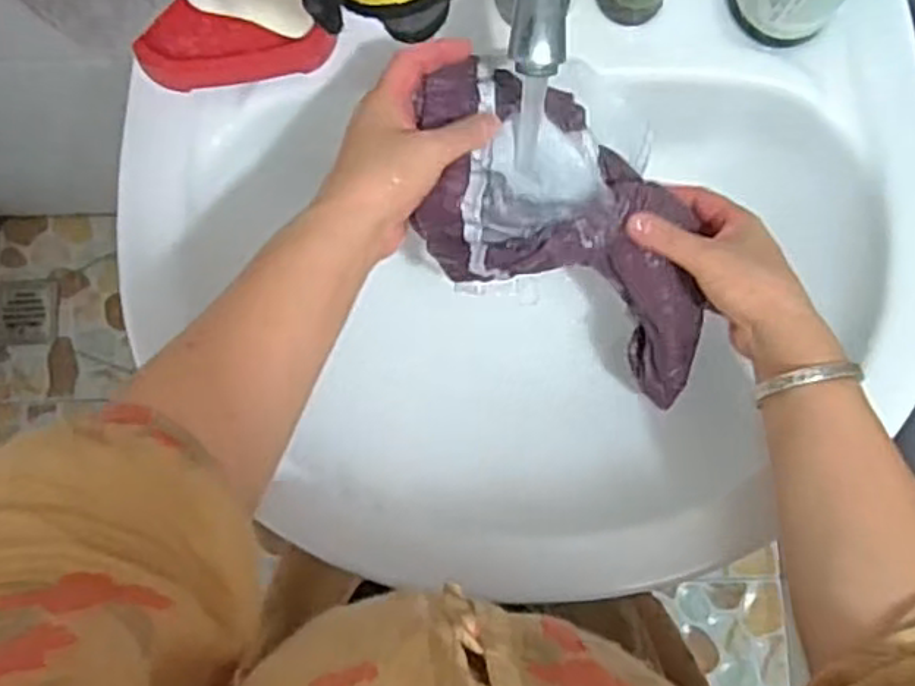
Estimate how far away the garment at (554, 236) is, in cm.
55.2
